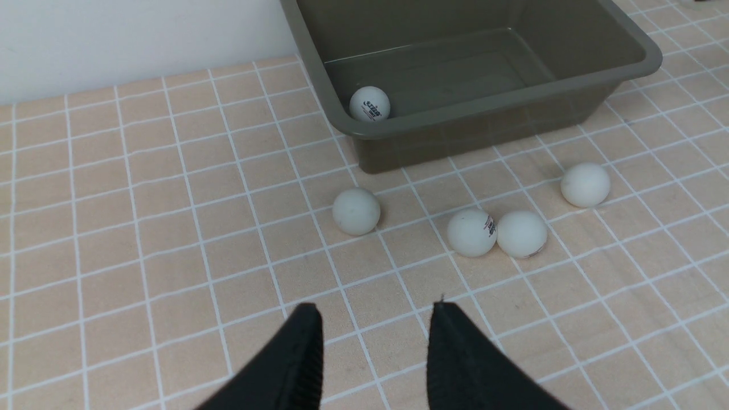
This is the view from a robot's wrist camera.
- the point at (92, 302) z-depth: 394 mm.
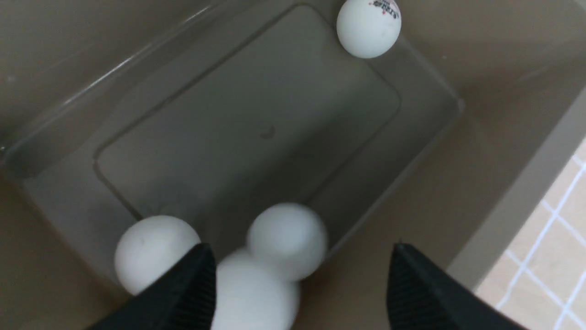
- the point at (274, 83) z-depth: 269 mm.
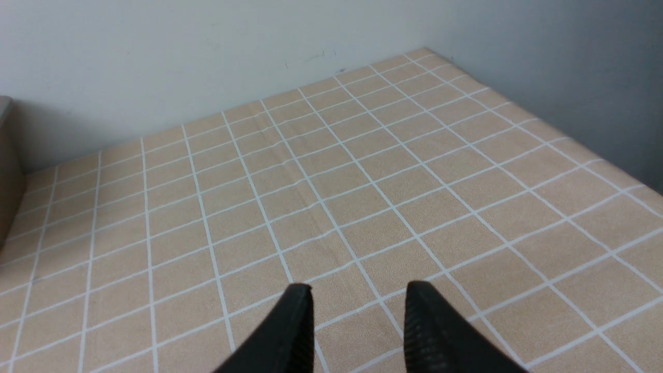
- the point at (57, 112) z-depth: 514 mm.
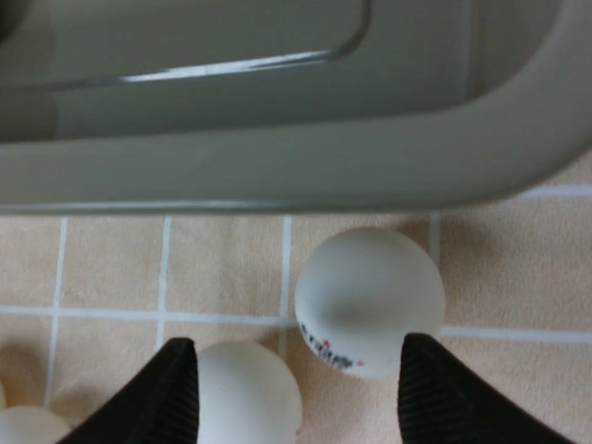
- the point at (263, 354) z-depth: 158 mm.
